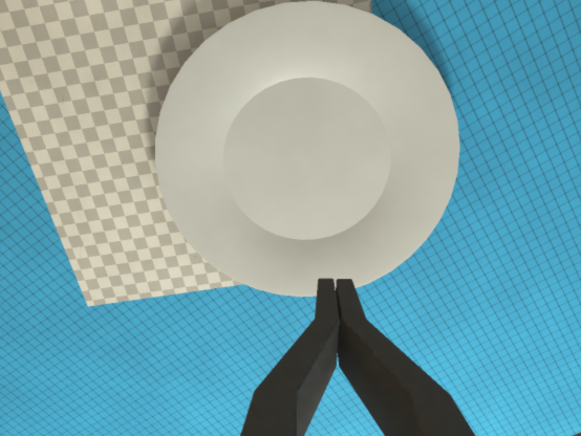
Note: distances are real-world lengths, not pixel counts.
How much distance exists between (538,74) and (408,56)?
0.096 metres

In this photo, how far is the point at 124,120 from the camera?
299mm

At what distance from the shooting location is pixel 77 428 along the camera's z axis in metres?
0.417

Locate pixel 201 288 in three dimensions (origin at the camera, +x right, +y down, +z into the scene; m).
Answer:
(-0.074, 0.059, 0.355)

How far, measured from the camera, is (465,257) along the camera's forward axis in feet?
1.131

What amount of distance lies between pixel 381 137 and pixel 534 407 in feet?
1.020

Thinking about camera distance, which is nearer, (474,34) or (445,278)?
(474,34)

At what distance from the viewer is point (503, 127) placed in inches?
11.93

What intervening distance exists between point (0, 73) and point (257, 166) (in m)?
0.183

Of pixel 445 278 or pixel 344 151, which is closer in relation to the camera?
pixel 344 151

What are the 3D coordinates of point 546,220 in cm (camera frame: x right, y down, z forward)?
(20.0, 0.2, 33.2)

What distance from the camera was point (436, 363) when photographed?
388mm

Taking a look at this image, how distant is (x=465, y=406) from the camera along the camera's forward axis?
408mm

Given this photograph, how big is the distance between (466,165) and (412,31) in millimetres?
104

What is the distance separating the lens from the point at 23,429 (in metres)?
0.417

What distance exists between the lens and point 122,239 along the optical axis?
13.25 inches
